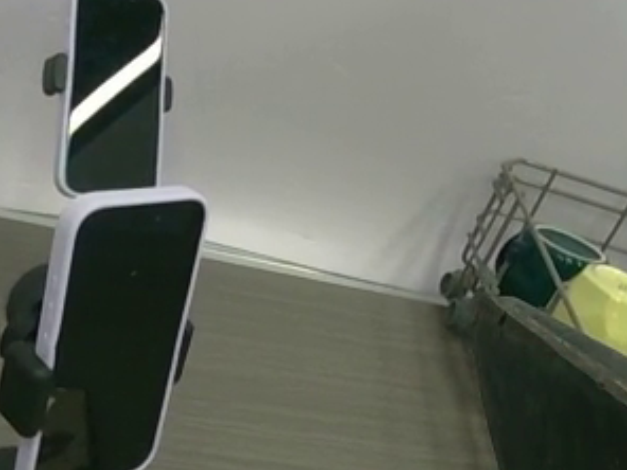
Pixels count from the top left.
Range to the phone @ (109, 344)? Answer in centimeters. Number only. 35.2
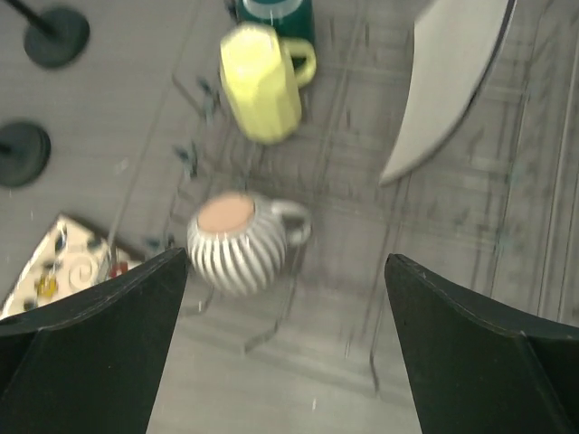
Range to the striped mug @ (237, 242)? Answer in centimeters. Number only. 32.9
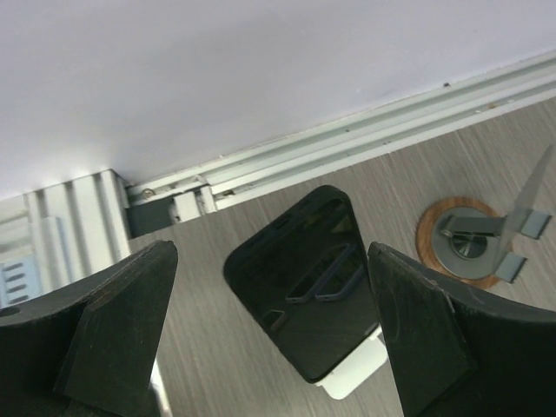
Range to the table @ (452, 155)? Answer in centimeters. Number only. 35.8
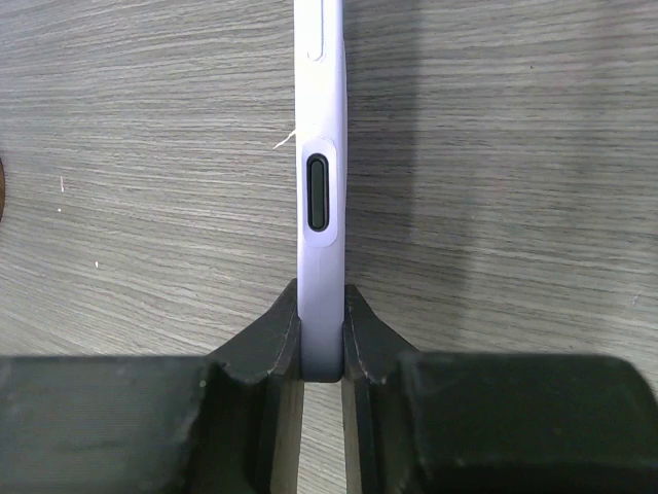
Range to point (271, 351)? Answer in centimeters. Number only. 8.3
